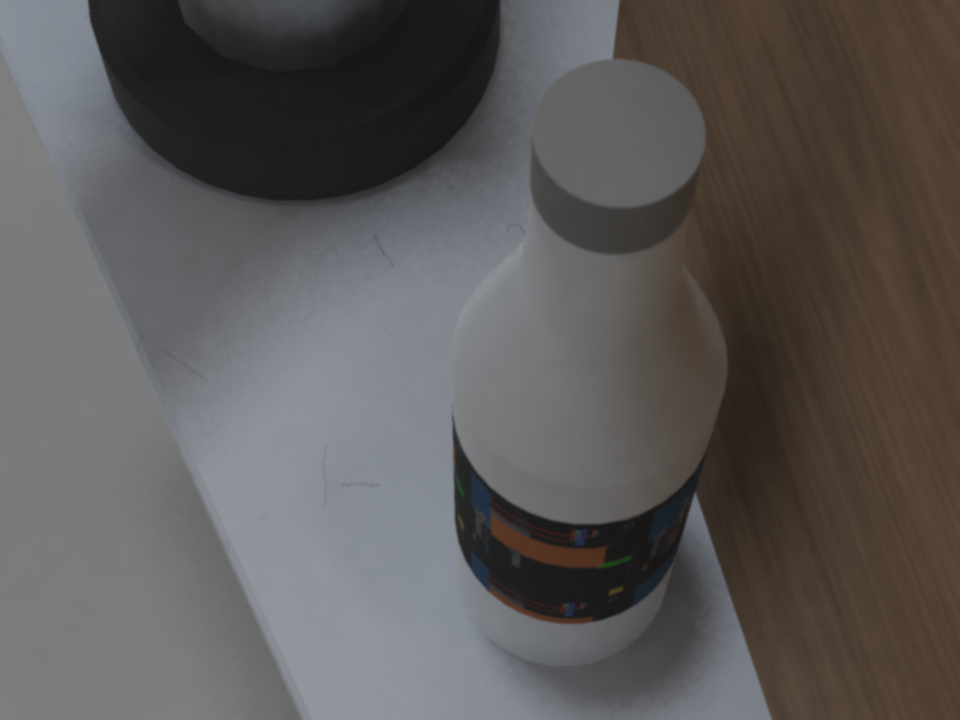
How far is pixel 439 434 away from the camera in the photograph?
557 mm

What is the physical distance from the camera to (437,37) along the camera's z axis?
573mm

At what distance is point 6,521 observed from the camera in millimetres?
1334

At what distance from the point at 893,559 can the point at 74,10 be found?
35.5cm

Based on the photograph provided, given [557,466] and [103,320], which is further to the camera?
[103,320]

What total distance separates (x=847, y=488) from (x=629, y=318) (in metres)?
0.069

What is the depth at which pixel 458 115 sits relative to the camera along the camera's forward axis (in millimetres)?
587

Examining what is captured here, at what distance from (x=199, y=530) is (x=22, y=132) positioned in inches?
14.07

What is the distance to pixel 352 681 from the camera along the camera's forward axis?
527mm

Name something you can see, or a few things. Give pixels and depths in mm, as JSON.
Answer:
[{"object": "bottle", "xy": [587, 376], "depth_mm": 380}]

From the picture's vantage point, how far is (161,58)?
0.570m

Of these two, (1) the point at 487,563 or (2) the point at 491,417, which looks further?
(1) the point at 487,563

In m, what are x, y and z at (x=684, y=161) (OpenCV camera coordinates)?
(0.035, -0.034, 0.329)

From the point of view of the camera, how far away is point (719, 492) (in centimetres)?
51.9

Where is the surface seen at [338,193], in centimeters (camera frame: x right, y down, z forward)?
(-4.3, -5.1, 58.4)

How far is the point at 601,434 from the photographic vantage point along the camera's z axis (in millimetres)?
392

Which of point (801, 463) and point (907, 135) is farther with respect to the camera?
point (801, 463)

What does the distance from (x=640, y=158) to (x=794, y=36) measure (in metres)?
0.053
